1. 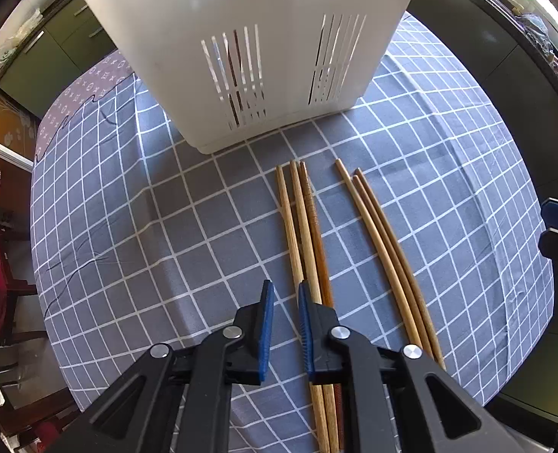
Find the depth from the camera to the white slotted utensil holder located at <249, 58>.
8.6 centimetres.
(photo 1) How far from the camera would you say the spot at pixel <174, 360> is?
6.5 centimetres.
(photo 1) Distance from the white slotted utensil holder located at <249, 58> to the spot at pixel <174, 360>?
12.6 centimetres.
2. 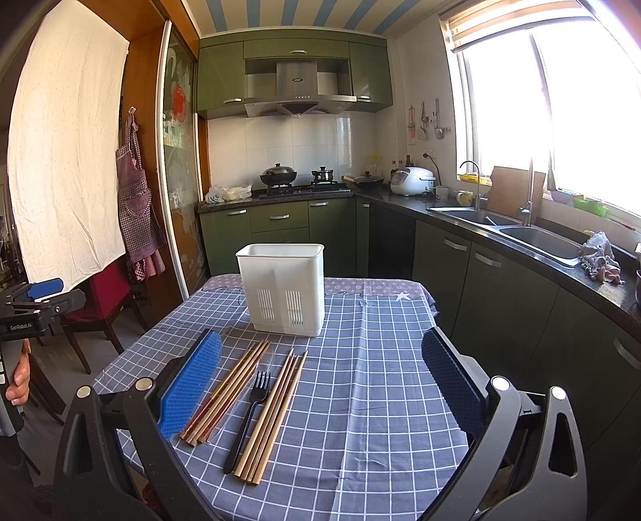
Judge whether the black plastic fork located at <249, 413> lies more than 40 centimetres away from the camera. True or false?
False.
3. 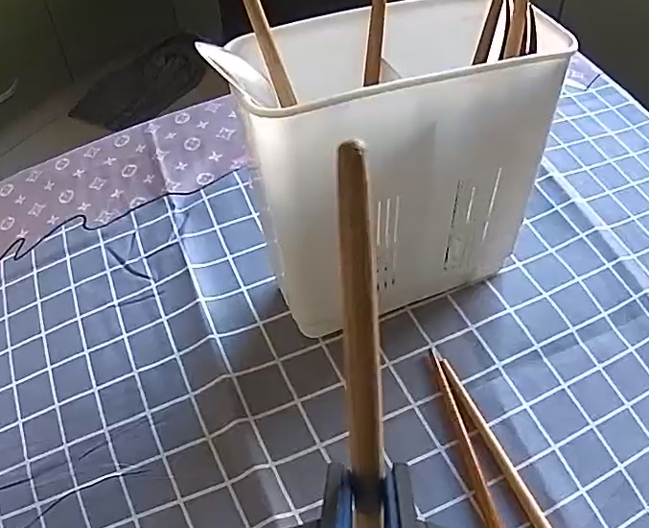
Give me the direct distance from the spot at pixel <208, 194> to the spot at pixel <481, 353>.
21.4 centimetres.
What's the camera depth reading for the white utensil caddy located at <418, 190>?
25.9 centimetres.
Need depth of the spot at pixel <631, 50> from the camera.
79.5 centimetres.
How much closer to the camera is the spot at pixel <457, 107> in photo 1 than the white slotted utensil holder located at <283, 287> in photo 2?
23.4 centimetres.
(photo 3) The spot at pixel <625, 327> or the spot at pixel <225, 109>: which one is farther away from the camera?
The spot at pixel <225, 109>.
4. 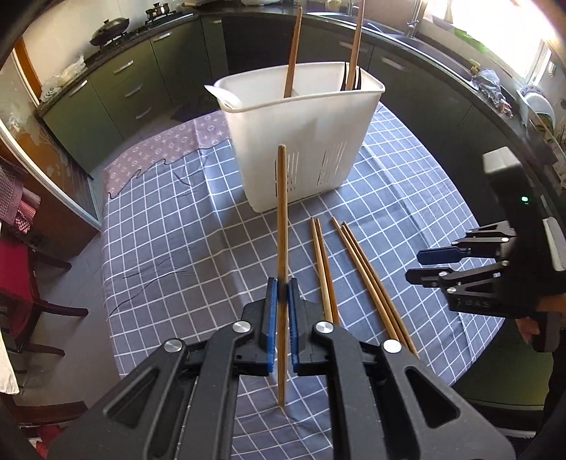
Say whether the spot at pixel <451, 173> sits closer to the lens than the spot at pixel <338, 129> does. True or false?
False.
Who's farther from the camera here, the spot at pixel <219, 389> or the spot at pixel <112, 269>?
The spot at pixel <112, 269>.
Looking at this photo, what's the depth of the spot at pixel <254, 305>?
9.7 centimetres.
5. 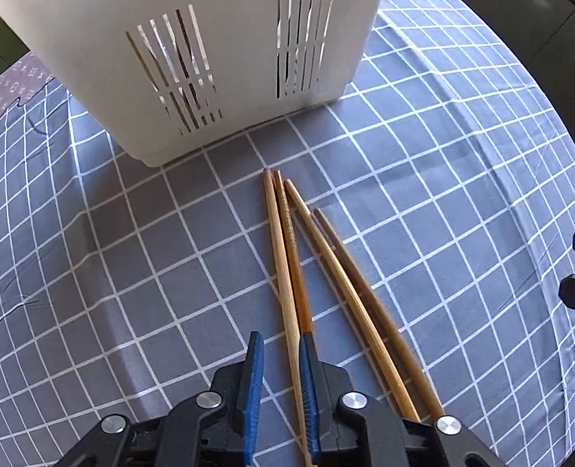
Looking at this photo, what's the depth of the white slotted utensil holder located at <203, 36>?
9.3 centimetres.
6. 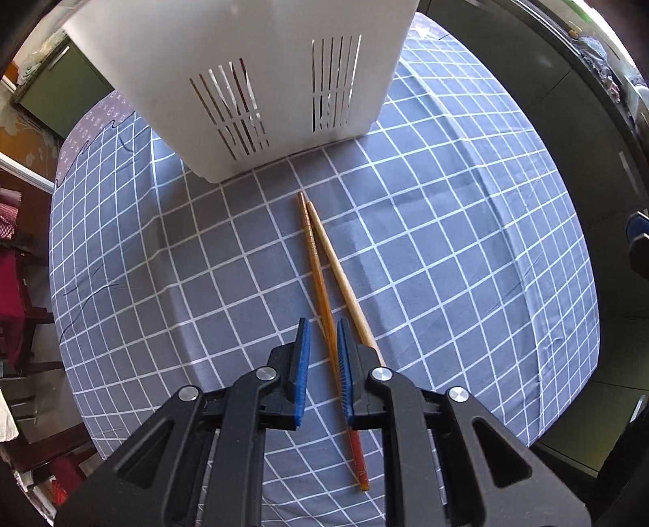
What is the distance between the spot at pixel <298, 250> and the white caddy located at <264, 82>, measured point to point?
10.3 centimetres.
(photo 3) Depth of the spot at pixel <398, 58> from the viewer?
26.8 centimetres.
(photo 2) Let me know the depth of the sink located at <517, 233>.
80.3 centimetres.
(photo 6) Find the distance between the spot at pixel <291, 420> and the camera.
6.7 centimetres.
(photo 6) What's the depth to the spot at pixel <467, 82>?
18.7 centimetres.
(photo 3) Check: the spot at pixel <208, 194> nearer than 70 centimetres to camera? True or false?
True.
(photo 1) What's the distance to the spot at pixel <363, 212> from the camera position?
15.1 centimetres.
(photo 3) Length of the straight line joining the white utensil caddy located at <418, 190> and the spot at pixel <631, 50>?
75.6 centimetres.
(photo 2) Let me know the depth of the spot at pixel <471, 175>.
128.6 centimetres.
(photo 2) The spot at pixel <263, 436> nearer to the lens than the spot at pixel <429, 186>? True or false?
True.
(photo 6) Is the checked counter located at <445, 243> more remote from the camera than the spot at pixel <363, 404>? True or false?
True.
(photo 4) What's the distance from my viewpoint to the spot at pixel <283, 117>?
14.7 centimetres.
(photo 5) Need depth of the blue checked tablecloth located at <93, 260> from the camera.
15.2 centimetres.
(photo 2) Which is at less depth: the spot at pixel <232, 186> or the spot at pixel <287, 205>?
The spot at pixel <287, 205>.
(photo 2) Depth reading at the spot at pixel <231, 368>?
36.5 centimetres.
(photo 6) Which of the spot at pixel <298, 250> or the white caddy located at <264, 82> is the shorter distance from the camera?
The white caddy located at <264, 82>.
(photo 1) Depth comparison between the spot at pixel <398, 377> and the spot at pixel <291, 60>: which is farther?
The spot at pixel <291, 60>.
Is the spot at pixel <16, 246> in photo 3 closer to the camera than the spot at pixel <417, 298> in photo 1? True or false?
False.
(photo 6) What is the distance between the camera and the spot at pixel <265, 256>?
15.8 centimetres.
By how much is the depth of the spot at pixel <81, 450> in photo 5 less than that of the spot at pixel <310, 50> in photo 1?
4.4 centimetres.
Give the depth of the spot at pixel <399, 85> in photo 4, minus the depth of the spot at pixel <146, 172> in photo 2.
-51.9 centimetres.
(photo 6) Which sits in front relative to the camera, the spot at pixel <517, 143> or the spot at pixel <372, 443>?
The spot at pixel <372, 443>.
